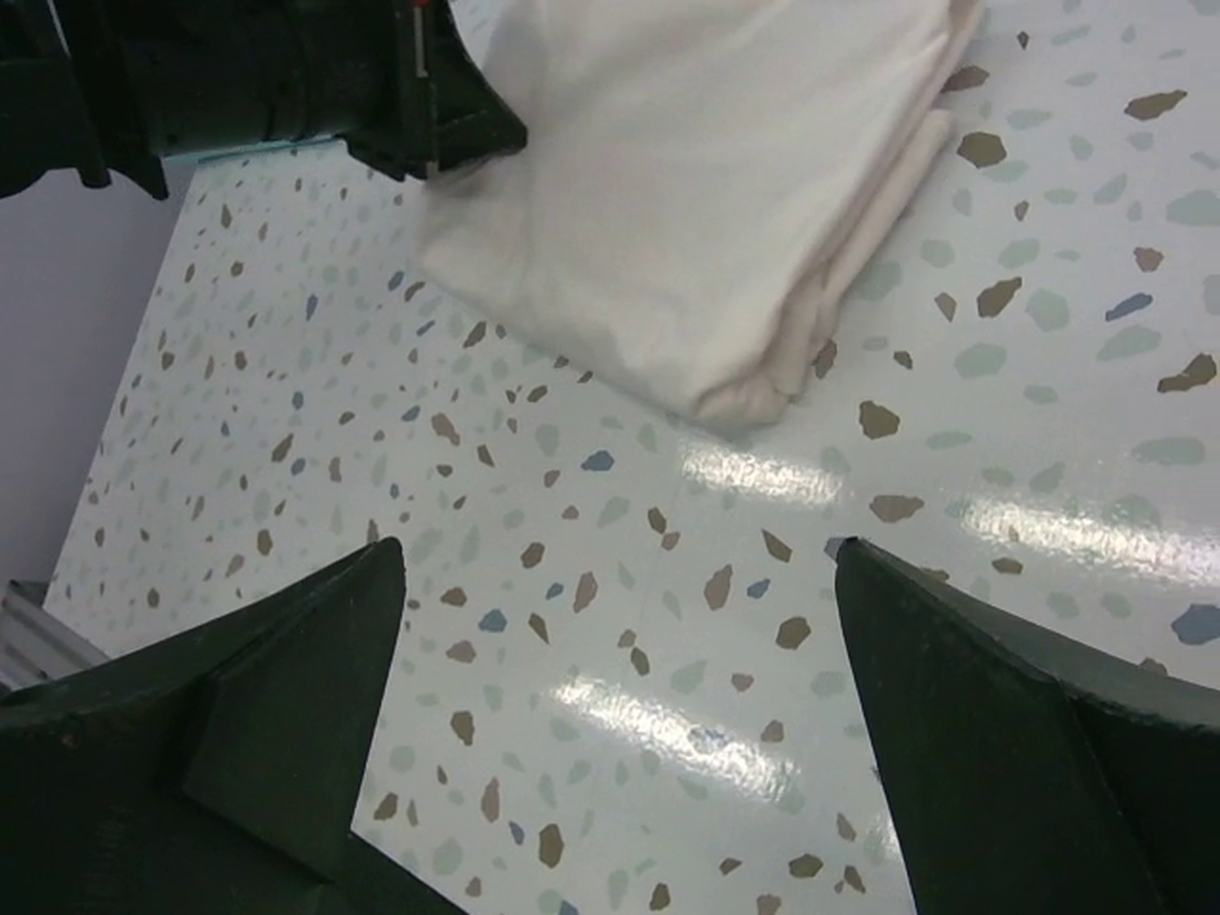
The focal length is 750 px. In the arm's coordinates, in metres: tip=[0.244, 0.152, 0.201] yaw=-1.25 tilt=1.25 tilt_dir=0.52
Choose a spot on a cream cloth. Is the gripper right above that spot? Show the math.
Cream cloth: pixel (731, 151)
Where the gripper would land: (864, 639)
Error right in the image ≈ -0.035 m
Error up in the image ≈ 0.235 m
Image right, in the arm's axes = (cos(yaw), sin(yaw)) = (cos(-1.25), sin(-1.25)) = (0.315, -0.949)
Image up, in the arm's axes = (-sin(yaw), cos(yaw)) = (0.949, 0.315)
Move = error right * image right + error up * image up = -0.035 * (0.315, -0.949) + 0.235 * (0.949, 0.315) = (0.212, 0.107) m
New position = tip + move = (0.244, 0.152) + (0.212, 0.107) = (0.456, 0.259) m
Length of the move = sqrt(0.212^2 + 0.107^2) = 0.237 m
Lined up (within 0.02 m)? 0.237 >= 0.02, so no
